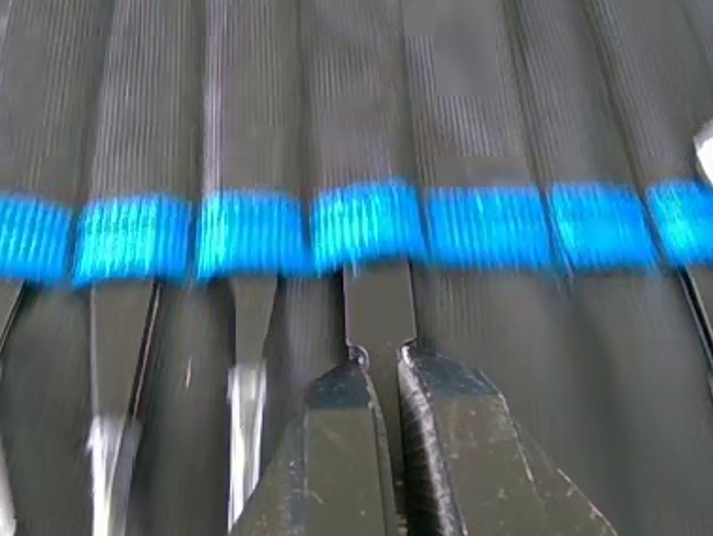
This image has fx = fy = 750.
1. From where this photo was taken, how far away is point column 314, row 348 (inches)? Tell me briefly.
The scene depth at point column 314, row 348 is 4.3 inches.
2. Along the viewing direction, how far away is point column 572, row 368 (inches)? Answer in a sentence.
The range from the camera to point column 572, row 368 is 4.4 inches.
3. how far is point column 8, row 348 from point column 449, row 23 in real life
I need it in inches. Answer in a sentence.
In the real scene, point column 449, row 23 and point column 8, row 348 are separated by 3.7 inches, point to point.
4. How far is point column 44, row 83 from where the picture was taken (inches)? Answer in a sentence.
Relative to the camera, point column 44, row 83 sits at a depth of 5.0 inches.
5. Compute the depth of point column 8, row 348 in camera coordinates. I need it in inches. Tell me briefly.
The depth of point column 8, row 348 is 4.3 inches.
6. How far does the camera sit from point column 629, row 240 (inches)? Answer in a sentence.
The estimated depth of point column 629, row 240 from the camera is 4.8 inches.
7. Find the depth of point column 449, row 23. I need it in inches. Answer in a sentence.
Point column 449, row 23 appears at a camera distance of 5.5 inches.
